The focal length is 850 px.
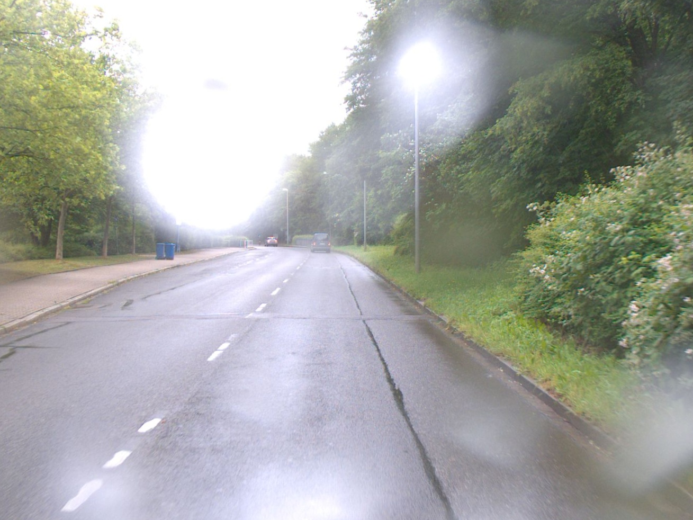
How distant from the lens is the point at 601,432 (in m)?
6.73

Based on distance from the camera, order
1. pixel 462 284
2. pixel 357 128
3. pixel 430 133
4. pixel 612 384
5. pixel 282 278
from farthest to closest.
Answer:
1. pixel 357 128
2. pixel 430 133
3. pixel 282 278
4. pixel 462 284
5. pixel 612 384

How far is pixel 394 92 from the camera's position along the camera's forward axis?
33.5m

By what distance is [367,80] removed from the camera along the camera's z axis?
38.6 meters

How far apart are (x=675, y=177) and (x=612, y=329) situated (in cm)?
166

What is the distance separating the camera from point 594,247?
9501mm

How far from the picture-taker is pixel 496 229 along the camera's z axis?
26393 mm

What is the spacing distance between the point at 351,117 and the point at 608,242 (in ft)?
94.3

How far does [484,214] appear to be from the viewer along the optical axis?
27.2 m

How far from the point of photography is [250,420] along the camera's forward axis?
23.5 ft

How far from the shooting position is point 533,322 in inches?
470

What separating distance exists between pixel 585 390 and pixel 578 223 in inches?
156

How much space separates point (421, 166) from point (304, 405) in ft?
72.3

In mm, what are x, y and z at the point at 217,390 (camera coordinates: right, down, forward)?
(-1271, 1215, 8461)

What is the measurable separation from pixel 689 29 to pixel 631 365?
39.5 ft

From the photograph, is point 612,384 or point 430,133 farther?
point 430,133

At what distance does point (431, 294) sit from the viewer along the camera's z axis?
20.3m

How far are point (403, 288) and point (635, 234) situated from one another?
15377mm

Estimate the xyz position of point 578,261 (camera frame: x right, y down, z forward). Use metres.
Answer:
(2.50, 0.02, 9.17)

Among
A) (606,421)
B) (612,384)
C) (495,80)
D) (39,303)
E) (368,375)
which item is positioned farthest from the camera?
(495,80)

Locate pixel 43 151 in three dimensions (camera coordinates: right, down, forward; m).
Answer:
(-9.66, -3.31, 27.28)

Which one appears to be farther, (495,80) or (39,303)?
(495,80)

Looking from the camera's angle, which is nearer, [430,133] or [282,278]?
[282,278]
